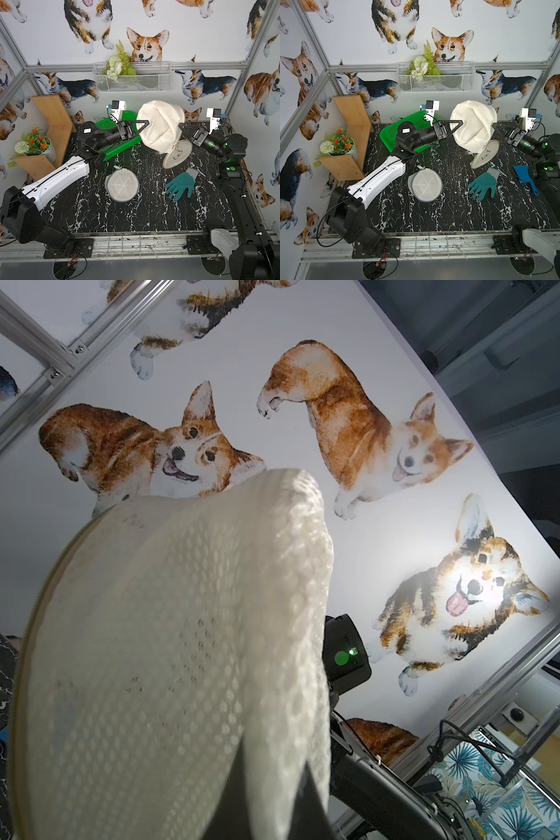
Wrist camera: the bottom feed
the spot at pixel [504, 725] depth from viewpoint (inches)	27
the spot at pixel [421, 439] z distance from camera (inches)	26
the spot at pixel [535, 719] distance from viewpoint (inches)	26
